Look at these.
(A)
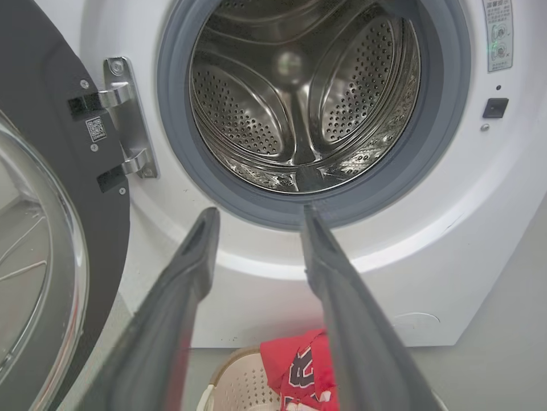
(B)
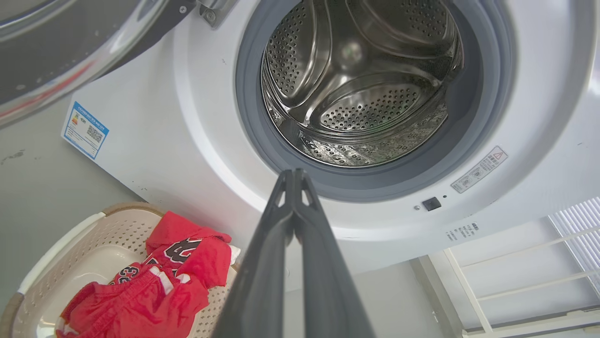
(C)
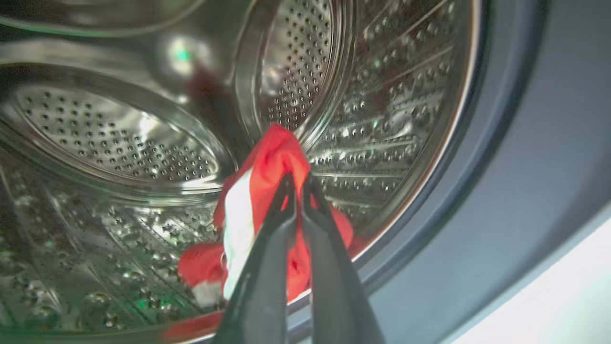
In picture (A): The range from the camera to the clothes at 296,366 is 0.42m.
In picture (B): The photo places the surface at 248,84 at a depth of 0.32m.
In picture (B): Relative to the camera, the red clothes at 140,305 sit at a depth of 0.31m.
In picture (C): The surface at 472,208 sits 0.17m from the camera.
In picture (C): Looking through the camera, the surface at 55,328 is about 0.14m away.
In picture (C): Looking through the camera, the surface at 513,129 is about 0.13m away.
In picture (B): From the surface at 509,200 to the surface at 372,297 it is 0.87m.
